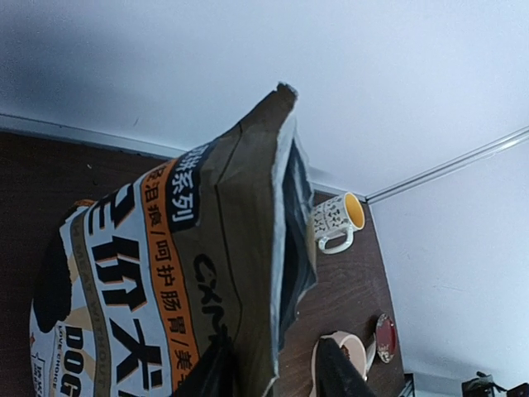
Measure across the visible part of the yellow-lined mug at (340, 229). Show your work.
True size ≈ 11.4 cm
Edges: (330, 199), (347, 247)
Size in pixels = √((347 − 330)² + (247 − 199)²) = 51 px
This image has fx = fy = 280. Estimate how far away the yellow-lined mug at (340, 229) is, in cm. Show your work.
Depth = focal length × true size / size in pixels = 280 × 11.4 / 51 = 62.6 cm
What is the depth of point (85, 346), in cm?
14.6
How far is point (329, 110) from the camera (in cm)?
45.6
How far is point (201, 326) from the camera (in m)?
0.112
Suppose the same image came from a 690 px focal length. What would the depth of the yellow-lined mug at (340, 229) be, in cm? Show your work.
Depth = focal length × true size / size in pixels = 690 × 11.4 / 51 = 154.2 cm
